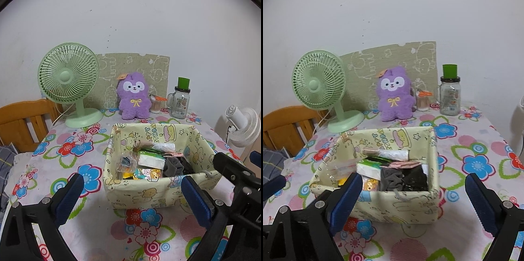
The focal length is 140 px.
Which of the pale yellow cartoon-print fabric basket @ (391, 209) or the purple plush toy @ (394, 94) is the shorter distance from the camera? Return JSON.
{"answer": "pale yellow cartoon-print fabric basket"}
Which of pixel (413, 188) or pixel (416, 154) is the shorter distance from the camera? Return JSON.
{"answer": "pixel (413, 188)"}
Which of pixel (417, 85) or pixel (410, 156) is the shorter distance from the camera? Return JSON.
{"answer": "pixel (410, 156)"}
